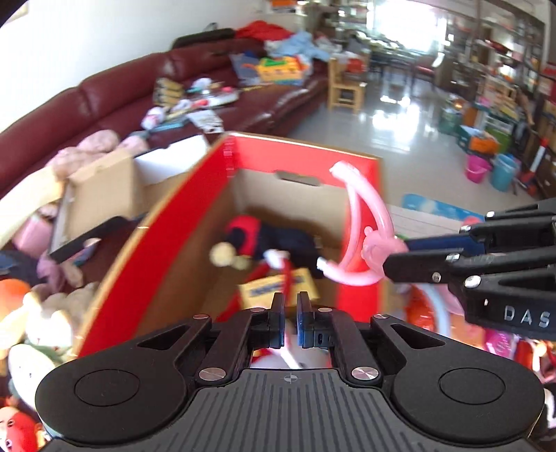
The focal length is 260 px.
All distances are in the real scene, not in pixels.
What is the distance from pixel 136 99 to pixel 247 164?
120.0cm

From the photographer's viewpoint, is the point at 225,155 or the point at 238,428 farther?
the point at 225,155

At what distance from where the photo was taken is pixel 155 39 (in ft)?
3.697

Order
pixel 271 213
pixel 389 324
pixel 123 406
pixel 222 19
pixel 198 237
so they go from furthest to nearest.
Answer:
pixel 222 19
pixel 271 213
pixel 198 237
pixel 389 324
pixel 123 406

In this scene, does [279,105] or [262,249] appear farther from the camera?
[279,105]

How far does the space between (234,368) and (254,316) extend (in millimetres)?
36

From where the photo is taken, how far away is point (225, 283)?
1.375 ft

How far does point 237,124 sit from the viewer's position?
1.219 m

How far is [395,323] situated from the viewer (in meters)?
0.085

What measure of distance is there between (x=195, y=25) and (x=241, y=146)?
1797 millimetres

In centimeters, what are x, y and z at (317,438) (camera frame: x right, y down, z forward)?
(0.6, 4.0, 3.9)

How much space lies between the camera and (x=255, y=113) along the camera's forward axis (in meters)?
1.348

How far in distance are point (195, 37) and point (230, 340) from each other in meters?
2.040

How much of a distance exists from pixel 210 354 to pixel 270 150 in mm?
363

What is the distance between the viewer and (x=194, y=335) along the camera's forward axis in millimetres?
78

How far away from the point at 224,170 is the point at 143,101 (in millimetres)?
1204

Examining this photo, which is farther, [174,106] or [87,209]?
[174,106]

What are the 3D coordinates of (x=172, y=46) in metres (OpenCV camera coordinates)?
(-0.791, -1.301, 1.279)

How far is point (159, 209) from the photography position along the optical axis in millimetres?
264

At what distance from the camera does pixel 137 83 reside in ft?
3.421

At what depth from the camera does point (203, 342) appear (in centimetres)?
8.3

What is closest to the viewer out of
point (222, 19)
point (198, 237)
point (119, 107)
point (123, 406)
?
point (123, 406)

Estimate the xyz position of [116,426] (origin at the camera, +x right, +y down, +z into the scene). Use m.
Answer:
(-0.037, 0.041, 0.034)
